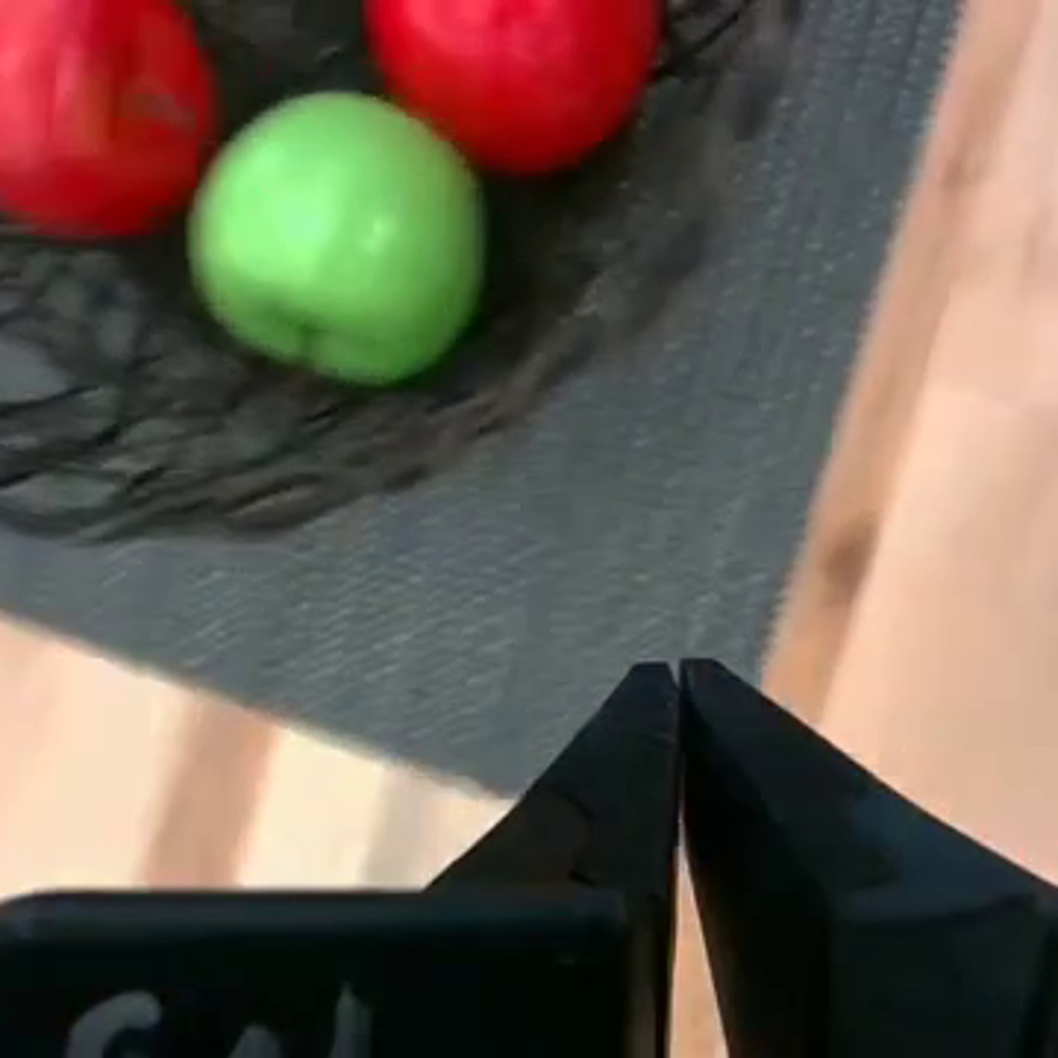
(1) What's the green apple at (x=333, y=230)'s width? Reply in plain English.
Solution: Side to side, the width of the green apple at (x=333, y=230) is about 0.077 m.
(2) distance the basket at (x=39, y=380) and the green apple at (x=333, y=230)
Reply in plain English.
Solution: The basket at (x=39, y=380) and the green apple at (x=333, y=230) sit about 0.157 m from each other.
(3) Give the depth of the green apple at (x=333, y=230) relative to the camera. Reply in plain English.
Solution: The depth of the green apple at (x=333, y=230) is 0.244 m.
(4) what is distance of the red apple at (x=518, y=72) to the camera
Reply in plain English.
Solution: The camera's distance to the red apple at (x=518, y=72) comes out to 0.238 m.
